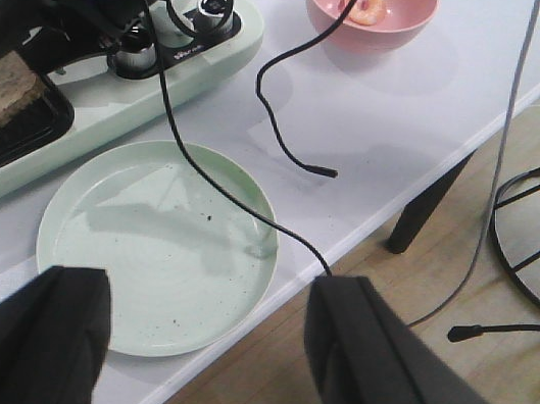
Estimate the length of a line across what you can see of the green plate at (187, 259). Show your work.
Real size ~ 17.8 cm
Opposite edges: (66, 180), (234, 326)
Size in the image = sqrt((234 - 66)**2 + (326 - 180)**2) = 223 px
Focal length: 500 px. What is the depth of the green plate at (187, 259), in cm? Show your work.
Distance from the camera = focal length * real size / size in the image = 500 * 17.8 / 223 = 39.9 cm
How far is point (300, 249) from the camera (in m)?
0.411
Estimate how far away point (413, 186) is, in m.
0.450
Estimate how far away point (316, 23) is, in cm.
50.8
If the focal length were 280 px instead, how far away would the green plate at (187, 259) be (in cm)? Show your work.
Distance from the camera = focal length * real size / size in the image = 280 * 17.8 / 223 = 22.3 cm
